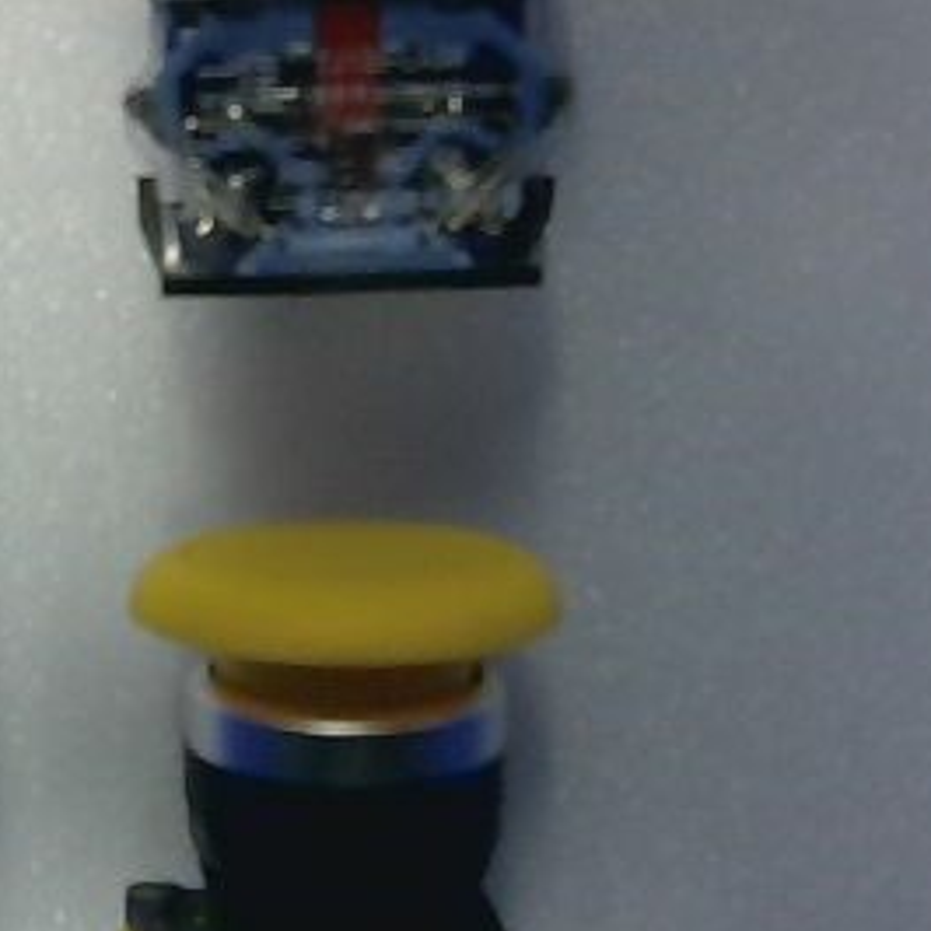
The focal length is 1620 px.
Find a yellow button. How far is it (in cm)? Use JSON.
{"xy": [320, 596], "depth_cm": 14.6}
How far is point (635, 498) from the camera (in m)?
0.17
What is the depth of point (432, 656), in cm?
14.3
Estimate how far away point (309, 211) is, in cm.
13.5
